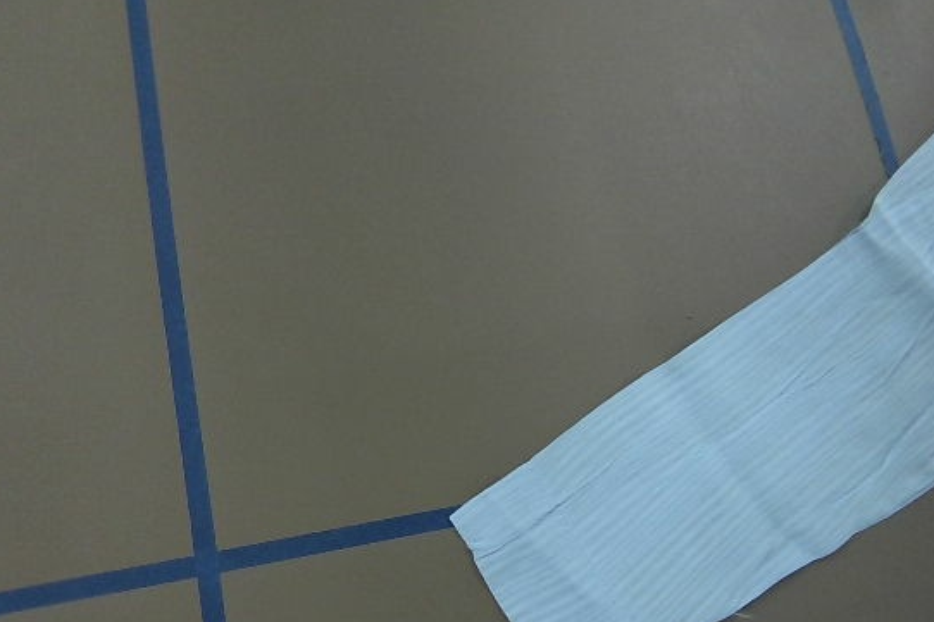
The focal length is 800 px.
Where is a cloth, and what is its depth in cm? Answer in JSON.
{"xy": [836, 397], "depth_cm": 42.7}
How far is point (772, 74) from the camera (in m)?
0.464
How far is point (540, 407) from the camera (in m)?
0.406
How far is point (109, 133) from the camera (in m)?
0.406
